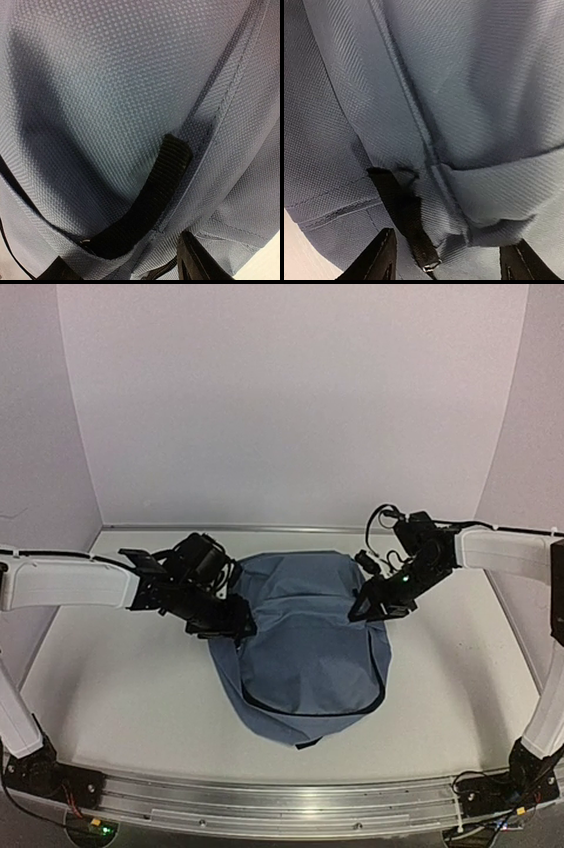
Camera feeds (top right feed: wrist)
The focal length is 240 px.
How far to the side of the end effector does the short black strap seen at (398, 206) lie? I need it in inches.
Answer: The arm's lateral step to align the jaws with the short black strap seen at (398, 206) is 1.0in to the left.
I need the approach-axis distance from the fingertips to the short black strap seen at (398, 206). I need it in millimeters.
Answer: Ignoring sideways offset, the short black strap seen at (398, 206) is ahead of the fingertips along the tool axis by 13mm.
